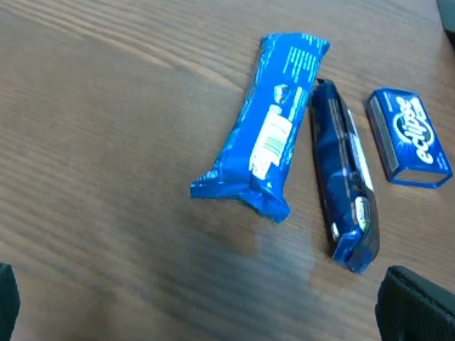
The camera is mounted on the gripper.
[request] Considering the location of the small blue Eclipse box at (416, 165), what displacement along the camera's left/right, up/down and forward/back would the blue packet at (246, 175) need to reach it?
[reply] 4.8 in to the right, 0.1 in up and 1.9 in forward.
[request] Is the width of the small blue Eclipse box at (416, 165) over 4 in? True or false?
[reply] False.
